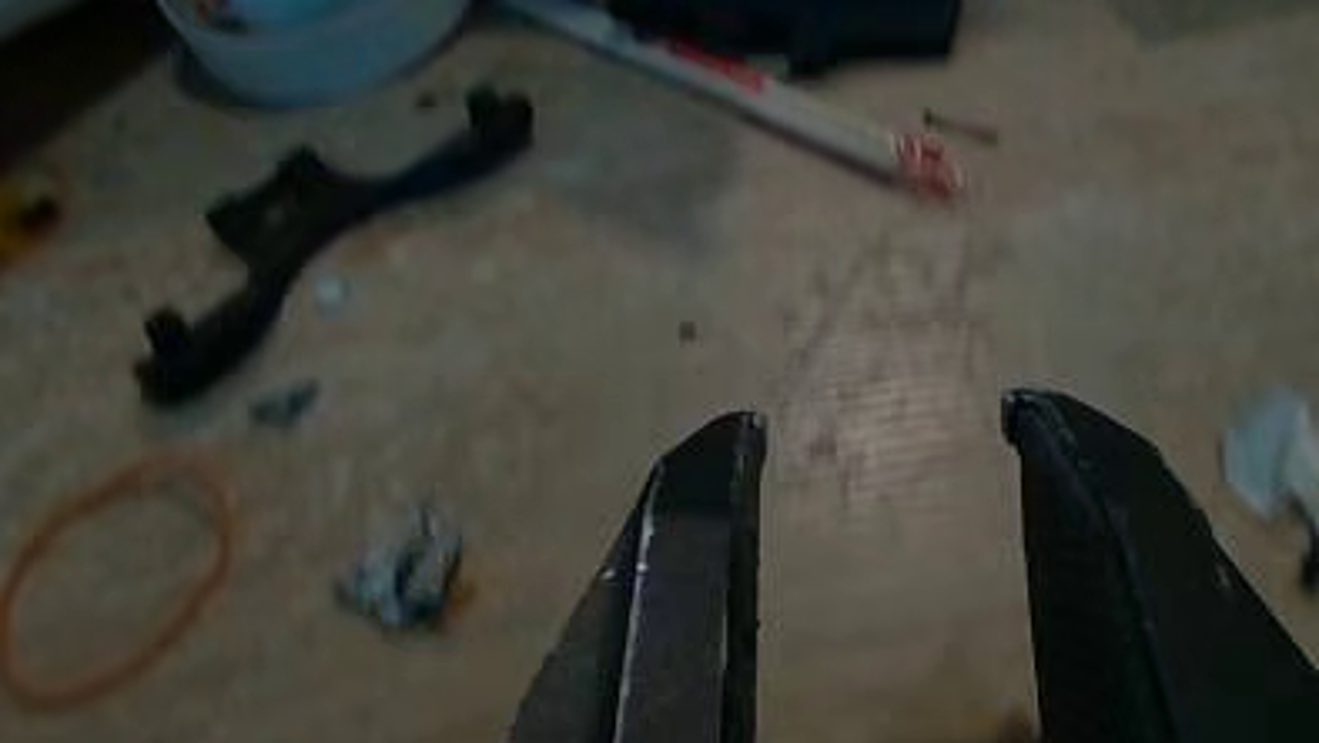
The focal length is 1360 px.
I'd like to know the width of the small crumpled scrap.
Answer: Approximately 0.020 metres
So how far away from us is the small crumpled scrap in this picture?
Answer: Approximately 0.232 metres
